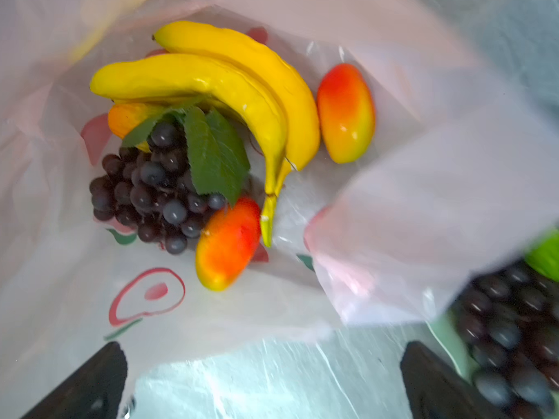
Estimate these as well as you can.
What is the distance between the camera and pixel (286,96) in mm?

232 mm.

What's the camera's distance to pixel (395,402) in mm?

That's 250 mm.

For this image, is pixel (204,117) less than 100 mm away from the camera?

No

